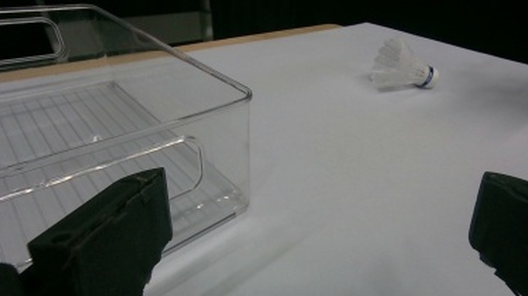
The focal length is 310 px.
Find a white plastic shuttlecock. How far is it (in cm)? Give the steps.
Position in the image: (401, 70)
Edges: (403, 41), (405, 85)
Size in pixels = √((405 − 403)² + (85 − 41)²) = 44 px
True size ≈ 5.1 cm
Depth = focal length × true size / size in pixels = 310 × 5.1 / 44 = 35.9 cm
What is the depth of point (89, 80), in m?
0.336
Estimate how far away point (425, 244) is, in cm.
19.0
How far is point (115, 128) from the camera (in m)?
0.267
